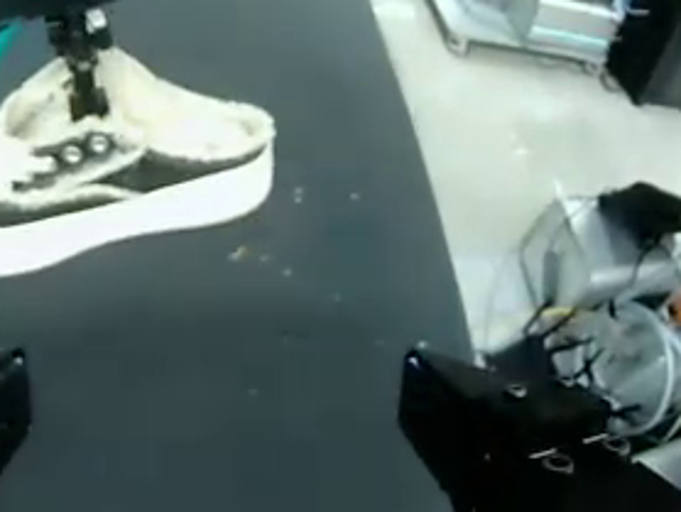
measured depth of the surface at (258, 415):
28.8 cm
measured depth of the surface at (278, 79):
45.5 cm
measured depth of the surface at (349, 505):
26.9 cm
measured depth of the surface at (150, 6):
50.0 cm
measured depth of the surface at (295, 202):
37.8 cm
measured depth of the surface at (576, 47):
185.5 cm
